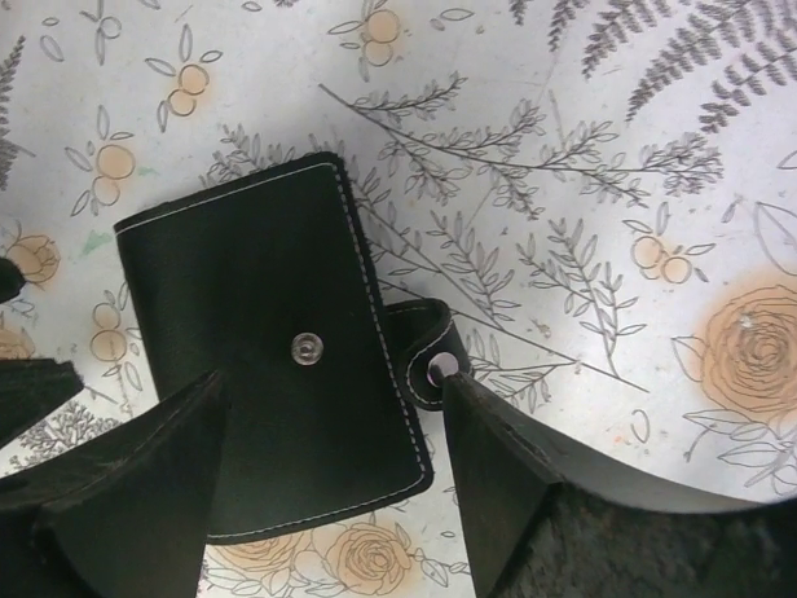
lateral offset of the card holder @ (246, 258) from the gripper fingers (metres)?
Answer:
left 0.026
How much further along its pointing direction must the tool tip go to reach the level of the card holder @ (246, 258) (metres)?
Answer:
0.038
